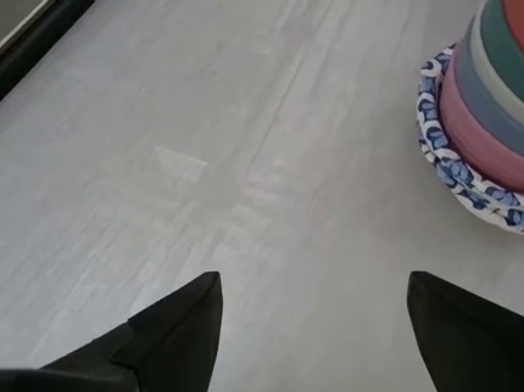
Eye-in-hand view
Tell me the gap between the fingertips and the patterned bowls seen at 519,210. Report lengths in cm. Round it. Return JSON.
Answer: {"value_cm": 17}
